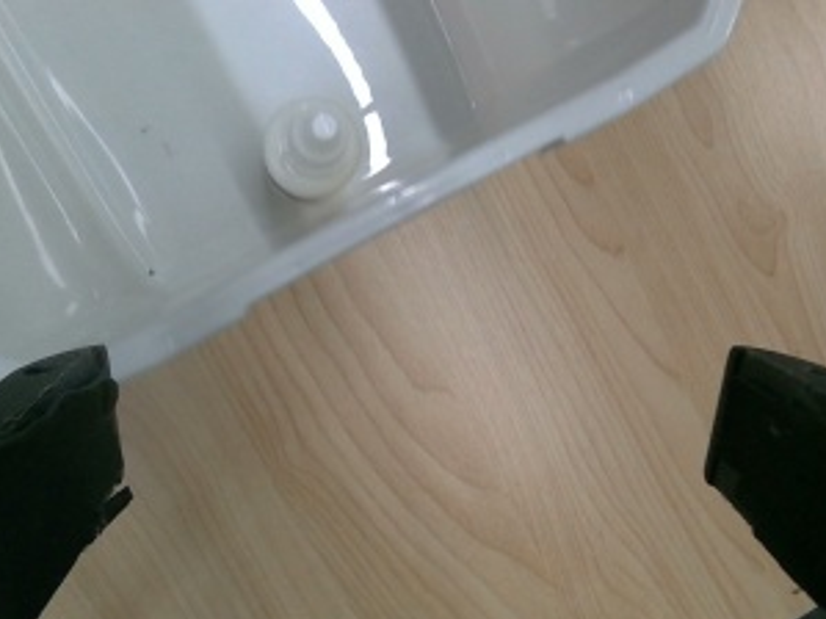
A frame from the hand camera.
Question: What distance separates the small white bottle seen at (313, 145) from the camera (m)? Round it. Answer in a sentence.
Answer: From the viewpoint of this photo, the small white bottle seen at (313, 145) is 0.23 m away.

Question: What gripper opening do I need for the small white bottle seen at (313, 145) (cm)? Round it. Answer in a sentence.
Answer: For the small white bottle seen at (313, 145), the width is 4 cm.

